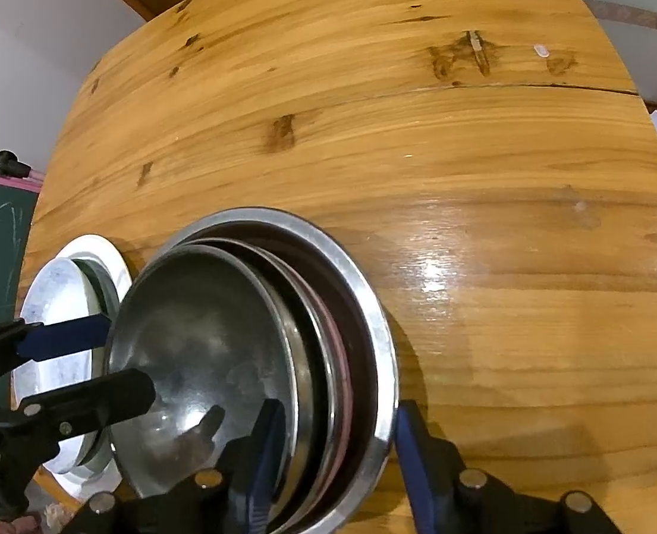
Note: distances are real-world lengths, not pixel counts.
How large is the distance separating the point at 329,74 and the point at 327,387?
0.695 ft

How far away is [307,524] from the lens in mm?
106

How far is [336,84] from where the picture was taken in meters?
0.22

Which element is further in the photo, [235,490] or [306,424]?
[306,424]

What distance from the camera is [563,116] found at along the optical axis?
16.0cm

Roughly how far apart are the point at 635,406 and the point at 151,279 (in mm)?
221

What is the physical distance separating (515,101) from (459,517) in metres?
0.20

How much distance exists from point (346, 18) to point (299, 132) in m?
0.12

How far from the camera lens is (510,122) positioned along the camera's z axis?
17.1 centimetres

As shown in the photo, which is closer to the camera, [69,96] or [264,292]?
[264,292]

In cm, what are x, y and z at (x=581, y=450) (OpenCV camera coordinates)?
(11.3, 7.7, 11.7)

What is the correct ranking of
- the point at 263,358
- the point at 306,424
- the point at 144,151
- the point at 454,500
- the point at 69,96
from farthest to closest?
the point at 69,96
the point at 144,151
the point at 263,358
the point at 306,424
the point at 454,500

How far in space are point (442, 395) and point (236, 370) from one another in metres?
0.09

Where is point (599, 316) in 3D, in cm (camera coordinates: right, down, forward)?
(12.3, 1.8, 13.0)

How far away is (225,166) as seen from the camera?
0.783 ft

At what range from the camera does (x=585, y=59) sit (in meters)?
0.16

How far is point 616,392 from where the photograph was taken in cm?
11.7

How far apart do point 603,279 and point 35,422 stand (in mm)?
232

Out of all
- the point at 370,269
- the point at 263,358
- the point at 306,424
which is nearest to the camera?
the point at 306,424

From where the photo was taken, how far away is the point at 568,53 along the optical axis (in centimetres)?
16.8

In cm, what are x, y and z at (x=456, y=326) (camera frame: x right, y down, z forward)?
(5.8, 2.6, 15.6)

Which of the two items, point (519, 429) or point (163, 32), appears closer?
point (519, 429)

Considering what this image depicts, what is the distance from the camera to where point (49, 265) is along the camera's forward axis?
252mm
